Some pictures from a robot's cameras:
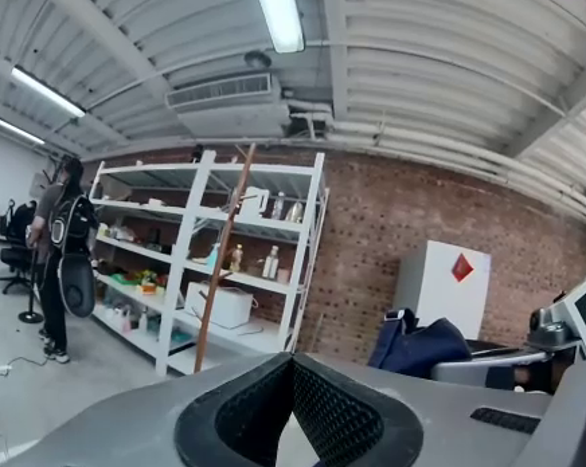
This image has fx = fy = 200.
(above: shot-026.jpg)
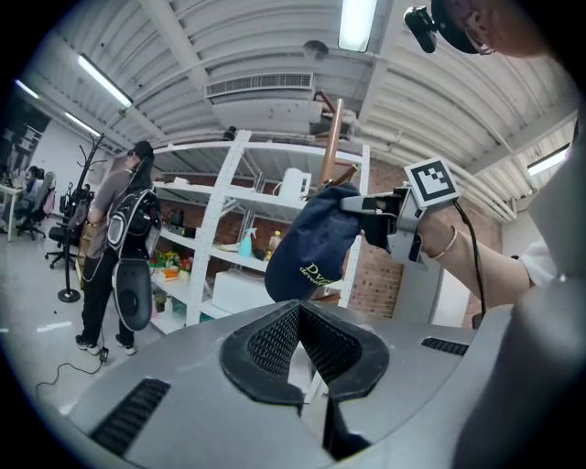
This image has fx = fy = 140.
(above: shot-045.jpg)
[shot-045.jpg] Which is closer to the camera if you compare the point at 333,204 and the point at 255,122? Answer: point at 333,204
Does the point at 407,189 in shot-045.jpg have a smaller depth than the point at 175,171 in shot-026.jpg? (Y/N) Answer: Y
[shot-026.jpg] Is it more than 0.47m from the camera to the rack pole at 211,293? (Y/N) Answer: Y
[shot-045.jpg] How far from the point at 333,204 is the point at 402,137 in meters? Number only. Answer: 2.18
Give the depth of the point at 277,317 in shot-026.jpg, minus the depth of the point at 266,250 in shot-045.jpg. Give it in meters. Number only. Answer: 0.41
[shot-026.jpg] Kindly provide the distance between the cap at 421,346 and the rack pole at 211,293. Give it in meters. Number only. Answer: 0.86
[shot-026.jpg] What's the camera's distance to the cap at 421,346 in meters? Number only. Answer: 0.17
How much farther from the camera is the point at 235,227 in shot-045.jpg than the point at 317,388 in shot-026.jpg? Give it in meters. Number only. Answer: 1.45
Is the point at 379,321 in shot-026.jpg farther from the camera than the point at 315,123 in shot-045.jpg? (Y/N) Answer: Y
